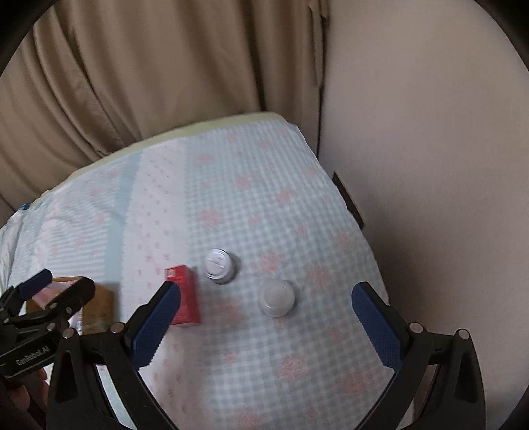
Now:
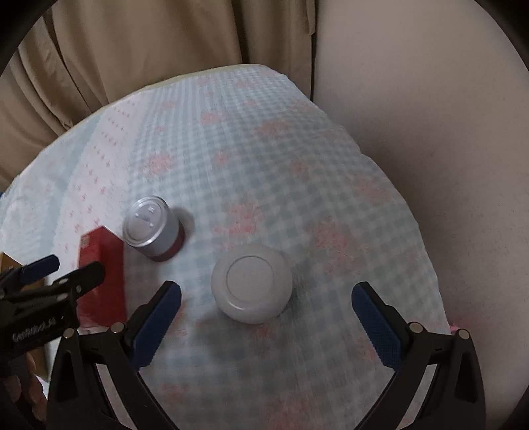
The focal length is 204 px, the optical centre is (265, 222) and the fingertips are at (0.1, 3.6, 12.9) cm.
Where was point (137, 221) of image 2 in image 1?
[210, 263]
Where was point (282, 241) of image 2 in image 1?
[291, 275]
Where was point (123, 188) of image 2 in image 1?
[185, 233]
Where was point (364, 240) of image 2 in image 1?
[335, 275]
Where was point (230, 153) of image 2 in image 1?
[260, 216]
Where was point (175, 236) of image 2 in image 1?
[232, 272]
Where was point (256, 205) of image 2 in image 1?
[277, 254]
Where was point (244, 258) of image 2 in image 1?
[273, 285]
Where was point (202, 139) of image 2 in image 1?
[240, 202]
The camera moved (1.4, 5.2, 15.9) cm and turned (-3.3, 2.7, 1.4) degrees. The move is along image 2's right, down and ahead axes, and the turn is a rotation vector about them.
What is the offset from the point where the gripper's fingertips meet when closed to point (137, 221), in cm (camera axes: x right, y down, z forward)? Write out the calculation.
Same point in image 1: (210, 263)
Lens distortion: too large to triangulate
Depth by eye ≈ 15.5 cm
Right of the camera ≈ -11.4 cm
Down from the camera ≈ -0.1 cm
Offset = (right, down, depth) - fingertips = (-11.4, -0.1, 15.5) - (0.1, 3.6, 12.9) = (-11.5, -3.7, 2.6) cm
Is that point where the fingertips would close? no
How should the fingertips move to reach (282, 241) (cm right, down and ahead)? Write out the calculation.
Same point in image 1: (291, 275)
Lens distortion: too large to triangulate
Depth by eye ≈ 18.2 cm
Right of the camera = (x - centre x) × depth / focal length = (282 - 265) × 18.2 / 204 = 1.5 cm
Down from the camera = (y - centre y) × depth / focal length = (241 - 222) × 18.2 / 204 = 1.7 cm
Offset = (right, down, depth) - fingertips = (1.5, 1.7, 18.2) - (0.1, 3.6, 12.9) = (1.4, -1.9, 5.3) cm
Is that point where the fingertips would close? no
